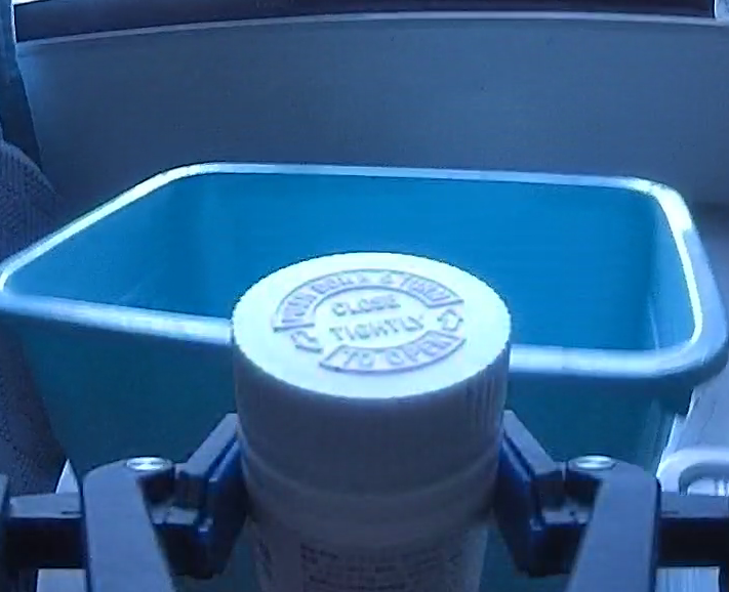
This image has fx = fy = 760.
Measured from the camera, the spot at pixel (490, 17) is 35.8 inches away.
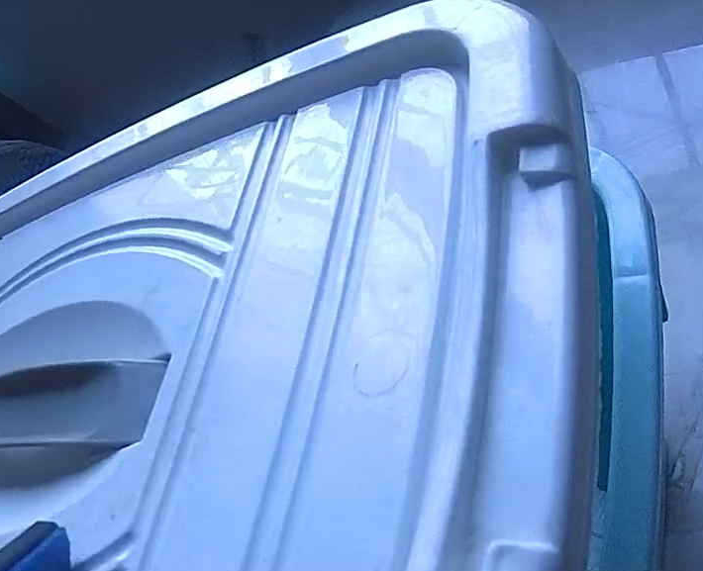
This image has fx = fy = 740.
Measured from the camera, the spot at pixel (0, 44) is 37.2 inches away.
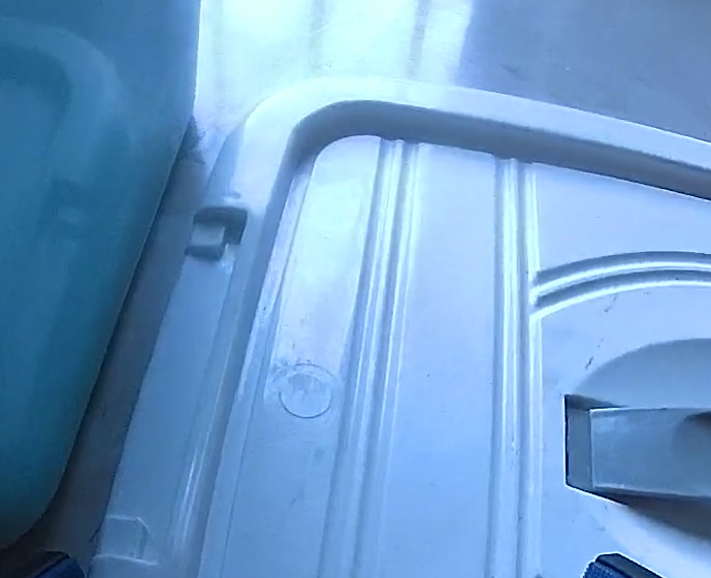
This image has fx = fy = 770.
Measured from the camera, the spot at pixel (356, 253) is 7.5 inches away.
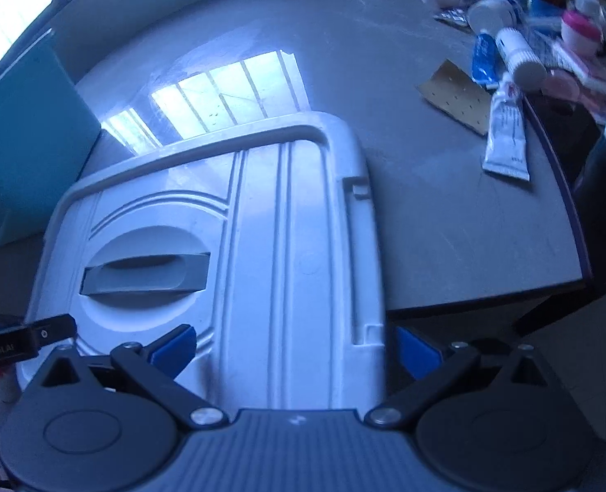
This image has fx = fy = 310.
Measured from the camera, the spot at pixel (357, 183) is 6.7 inches away.
